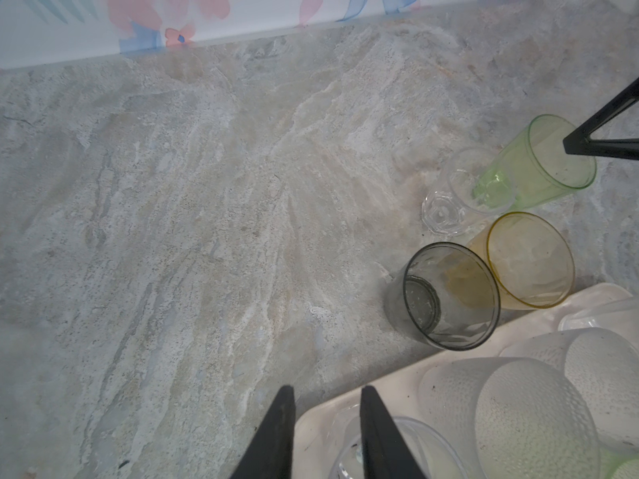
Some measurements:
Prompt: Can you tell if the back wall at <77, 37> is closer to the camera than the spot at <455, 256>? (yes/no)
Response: no

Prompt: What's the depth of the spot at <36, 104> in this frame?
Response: roughly 31.0 cm

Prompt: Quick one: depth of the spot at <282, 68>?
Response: roughly 35.2 cm

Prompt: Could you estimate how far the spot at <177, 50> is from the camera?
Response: roughly 34.9 cm

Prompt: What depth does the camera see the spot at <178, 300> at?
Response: roughly 25.6 cm

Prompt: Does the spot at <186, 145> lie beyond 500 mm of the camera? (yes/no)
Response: no

